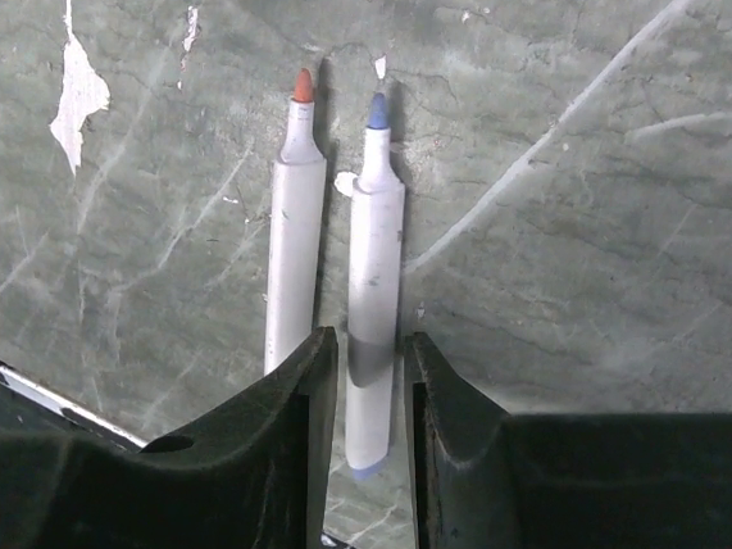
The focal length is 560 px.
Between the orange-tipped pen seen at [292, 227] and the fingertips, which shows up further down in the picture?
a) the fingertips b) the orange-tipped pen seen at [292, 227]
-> a
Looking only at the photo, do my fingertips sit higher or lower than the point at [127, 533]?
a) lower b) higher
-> b
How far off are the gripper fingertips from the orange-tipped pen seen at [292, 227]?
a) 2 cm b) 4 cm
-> b
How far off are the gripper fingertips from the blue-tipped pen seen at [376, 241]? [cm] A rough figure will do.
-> 3 cm
